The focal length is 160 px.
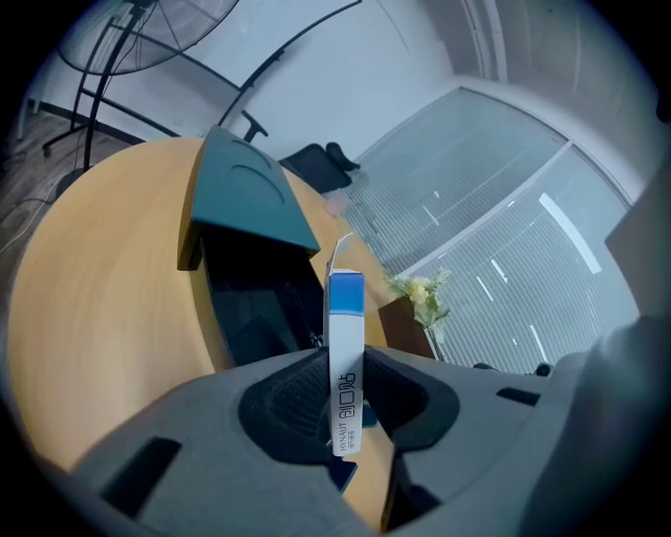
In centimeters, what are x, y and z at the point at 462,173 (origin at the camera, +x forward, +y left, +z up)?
(70.8, -72.8, 55.8)

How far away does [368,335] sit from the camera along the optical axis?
0.316m

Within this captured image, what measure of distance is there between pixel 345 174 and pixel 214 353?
1.223 meters

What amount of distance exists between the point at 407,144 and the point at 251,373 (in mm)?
1434

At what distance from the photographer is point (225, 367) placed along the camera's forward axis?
3.19 inches

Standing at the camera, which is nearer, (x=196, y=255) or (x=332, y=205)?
(x=196, y=255)

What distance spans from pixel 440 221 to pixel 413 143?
27.14 inches

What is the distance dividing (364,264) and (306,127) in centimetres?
122.6

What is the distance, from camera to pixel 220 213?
4.13 inches

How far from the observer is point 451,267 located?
68.7 centimetres

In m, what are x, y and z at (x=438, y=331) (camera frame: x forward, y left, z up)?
(0.476, -0.346, -0.221)

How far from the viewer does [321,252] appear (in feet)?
1.192

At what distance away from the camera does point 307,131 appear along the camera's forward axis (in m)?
1.018

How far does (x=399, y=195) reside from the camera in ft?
3.022

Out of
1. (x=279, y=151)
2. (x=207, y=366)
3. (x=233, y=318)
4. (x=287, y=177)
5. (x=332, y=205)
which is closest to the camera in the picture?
(x=207, y=366)

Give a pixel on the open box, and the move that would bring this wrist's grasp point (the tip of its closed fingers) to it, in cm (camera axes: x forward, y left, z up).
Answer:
(253, 305), offset (4.7, 10.1, 1.3)

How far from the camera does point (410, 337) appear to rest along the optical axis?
1.079 ft

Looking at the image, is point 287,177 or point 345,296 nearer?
point 345,296
